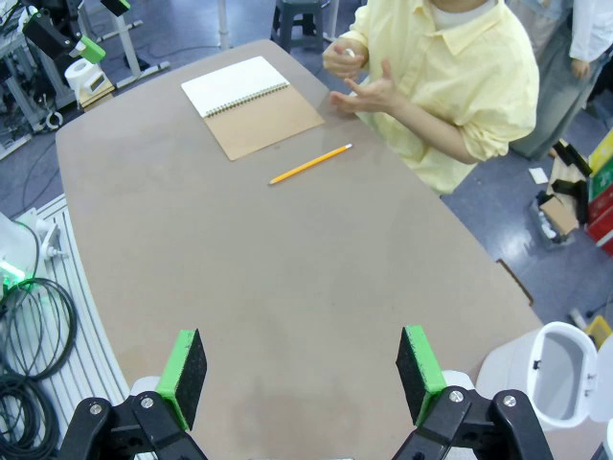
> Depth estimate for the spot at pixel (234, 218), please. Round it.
~22 inches
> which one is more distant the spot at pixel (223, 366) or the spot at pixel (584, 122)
the spot at pixel (584, 122)
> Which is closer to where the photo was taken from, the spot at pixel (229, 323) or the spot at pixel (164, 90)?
the spot at pixel (229, 323)
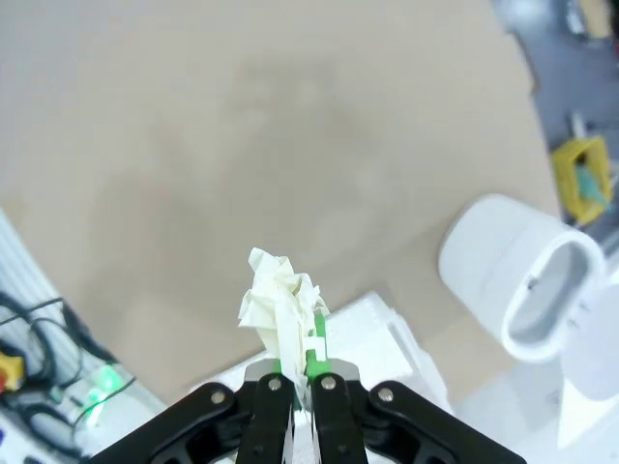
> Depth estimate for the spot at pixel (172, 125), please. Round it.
~12 inches
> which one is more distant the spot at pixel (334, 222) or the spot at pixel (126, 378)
the spot at pixel (126, 378)
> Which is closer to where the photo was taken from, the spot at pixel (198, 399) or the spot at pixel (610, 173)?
the spot at pixel (198, 399)
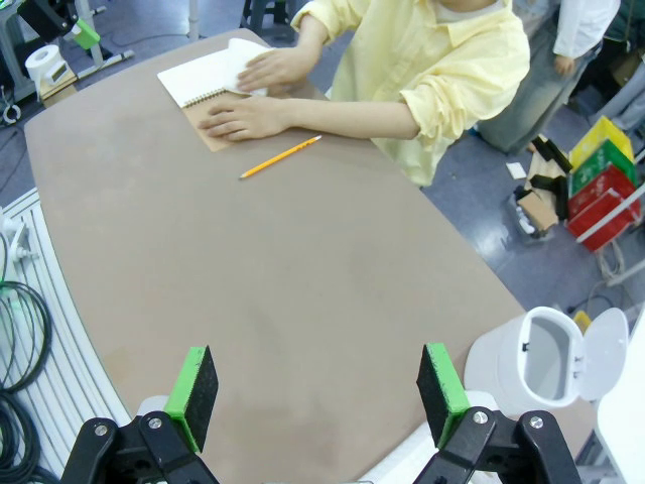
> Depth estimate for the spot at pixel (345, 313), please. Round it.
~21 inches
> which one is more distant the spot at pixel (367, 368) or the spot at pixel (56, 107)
the spot at pixel (56, 107)
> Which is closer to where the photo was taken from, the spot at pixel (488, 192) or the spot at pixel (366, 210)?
the spot at pixel (366, 210)
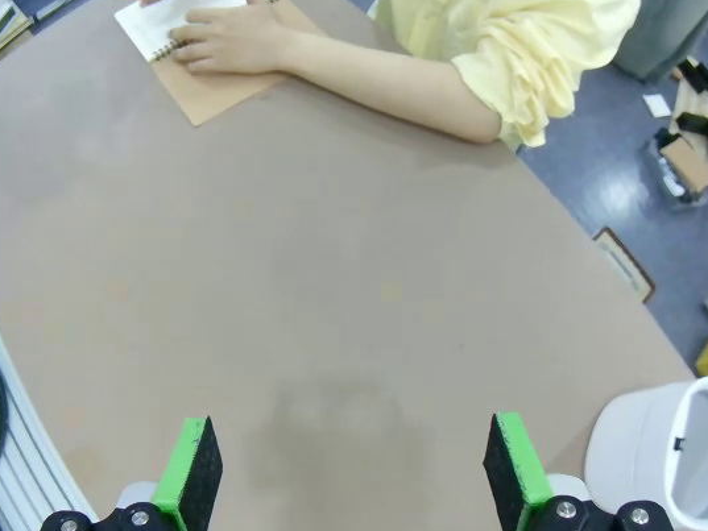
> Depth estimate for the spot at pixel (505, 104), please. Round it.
~19 inches
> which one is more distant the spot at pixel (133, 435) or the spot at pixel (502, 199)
the spot at pixel (502, 199)
